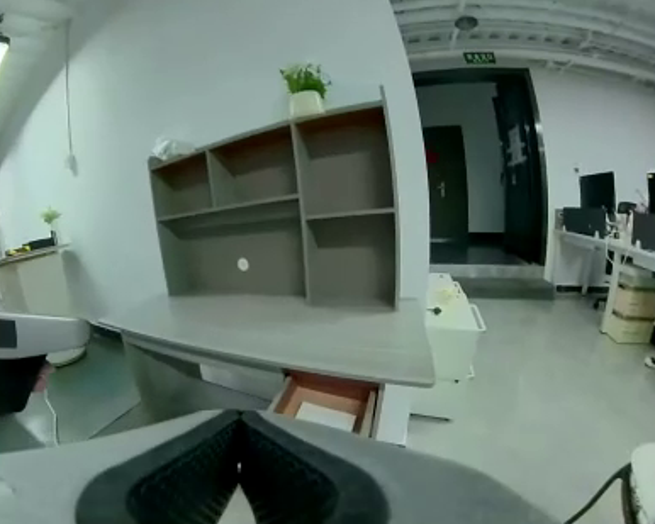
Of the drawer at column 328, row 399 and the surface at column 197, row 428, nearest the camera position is the surface at column 197, row 428.
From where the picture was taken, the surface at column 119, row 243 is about 1.108 m away.
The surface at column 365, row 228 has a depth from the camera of 0.821 m.
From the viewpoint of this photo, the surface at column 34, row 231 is 1.415 m away.
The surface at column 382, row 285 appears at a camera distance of 0.838 m.
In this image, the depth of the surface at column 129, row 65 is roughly 0.892 m.
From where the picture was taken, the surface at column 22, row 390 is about 0.087 m away.
